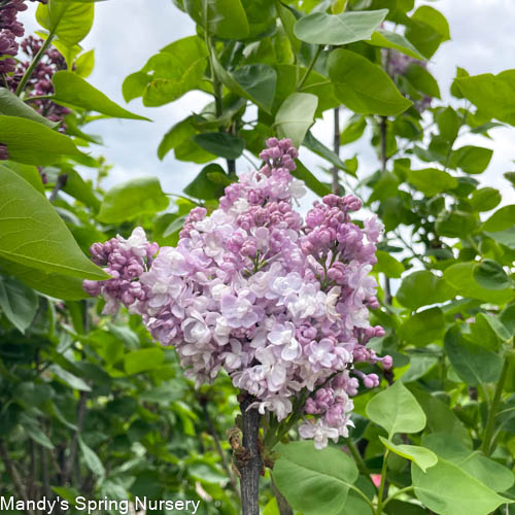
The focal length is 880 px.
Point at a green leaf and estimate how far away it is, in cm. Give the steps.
Position in the image: (87, 96)
Endpoints: (52, 79), (148, 121)
Apparent size = sqrt((148 - 52)**2 + (121 - 79)**2) = 105 px
Physical size ~ 6.0 cm
Distance = focal length * physical size / apparent size = 880 * 6.0 / 105 = 50.3 cm
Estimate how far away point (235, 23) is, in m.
0.552
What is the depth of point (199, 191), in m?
0.607
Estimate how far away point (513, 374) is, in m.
0.617
